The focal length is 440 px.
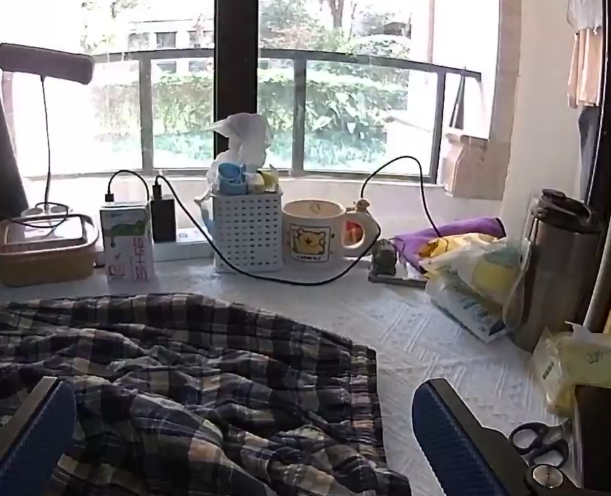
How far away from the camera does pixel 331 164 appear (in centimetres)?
221.0

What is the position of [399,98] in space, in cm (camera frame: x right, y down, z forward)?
(49.8, -76.3, 212.7)

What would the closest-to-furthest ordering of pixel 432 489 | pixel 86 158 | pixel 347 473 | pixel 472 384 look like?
pixel 347 473 → pixel 432 489 → pixel 472 384 → pixel 86 158

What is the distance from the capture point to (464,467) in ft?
0.275

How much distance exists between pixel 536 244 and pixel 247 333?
0.312 metres

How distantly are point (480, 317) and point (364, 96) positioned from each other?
181.7cm

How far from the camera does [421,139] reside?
223.3 centimetres

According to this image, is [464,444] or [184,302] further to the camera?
[184,302]

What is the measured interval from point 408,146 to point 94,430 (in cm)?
220.5

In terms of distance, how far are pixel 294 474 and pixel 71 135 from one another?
210.2 centimetres

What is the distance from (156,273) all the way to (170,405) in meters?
0.364

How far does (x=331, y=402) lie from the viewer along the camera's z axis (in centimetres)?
34.0

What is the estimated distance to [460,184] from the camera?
215.7 centimetres

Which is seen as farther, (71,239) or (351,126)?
(351,126)

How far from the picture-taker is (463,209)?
7.075ft

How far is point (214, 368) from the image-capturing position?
0.385 meters

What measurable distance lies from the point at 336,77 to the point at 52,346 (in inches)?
76.11

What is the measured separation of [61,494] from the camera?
0.222 meters

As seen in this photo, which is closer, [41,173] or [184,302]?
[184,302]

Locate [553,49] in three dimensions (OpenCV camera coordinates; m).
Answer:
(1.187, -0.915, 1.659)

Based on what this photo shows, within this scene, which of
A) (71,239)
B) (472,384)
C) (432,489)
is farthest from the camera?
(71,239)

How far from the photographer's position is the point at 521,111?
1976 mm

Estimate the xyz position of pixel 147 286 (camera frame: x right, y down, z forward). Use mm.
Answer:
(-208, 51, 551)
